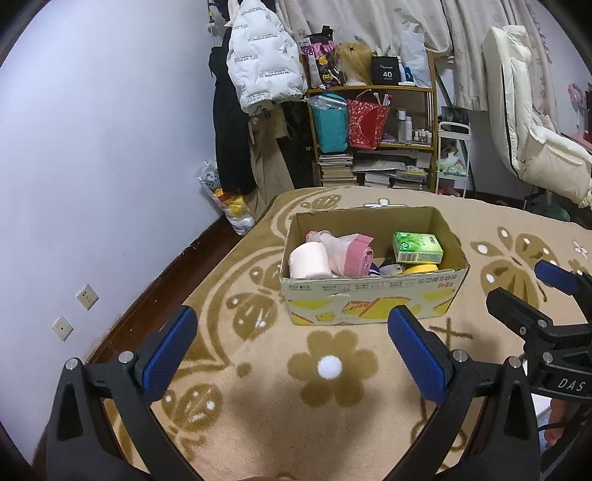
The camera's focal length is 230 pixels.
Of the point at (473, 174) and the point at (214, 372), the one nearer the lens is the point at (214, 372).
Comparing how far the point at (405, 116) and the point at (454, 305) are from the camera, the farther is the point at (405, 116).
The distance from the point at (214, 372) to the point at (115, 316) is 92.5 centimeters.
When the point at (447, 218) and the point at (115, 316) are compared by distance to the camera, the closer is the point at (447, 218).
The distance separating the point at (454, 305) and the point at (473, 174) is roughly 141.2 centimeters.
